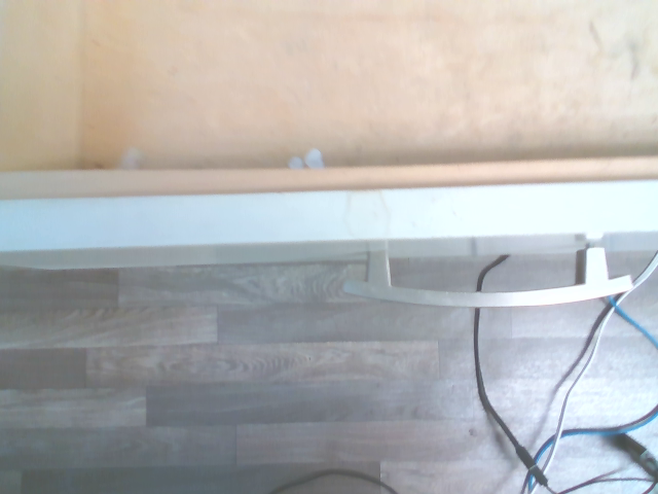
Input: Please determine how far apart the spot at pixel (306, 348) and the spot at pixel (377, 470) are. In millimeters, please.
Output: 230 millimeters.
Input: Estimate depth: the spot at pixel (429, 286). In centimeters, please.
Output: 104.5 centimeters.
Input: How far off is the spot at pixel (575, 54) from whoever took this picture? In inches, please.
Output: 14.3 inches.
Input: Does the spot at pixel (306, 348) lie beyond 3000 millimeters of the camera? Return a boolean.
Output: False
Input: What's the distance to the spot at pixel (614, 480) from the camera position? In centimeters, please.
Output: 102.4 centimeters.
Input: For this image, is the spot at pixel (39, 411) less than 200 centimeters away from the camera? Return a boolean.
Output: True
